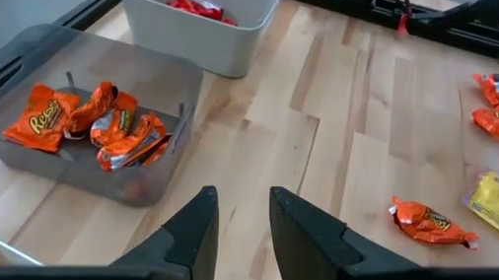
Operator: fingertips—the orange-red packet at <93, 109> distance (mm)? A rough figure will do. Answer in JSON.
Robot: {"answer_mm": 268}
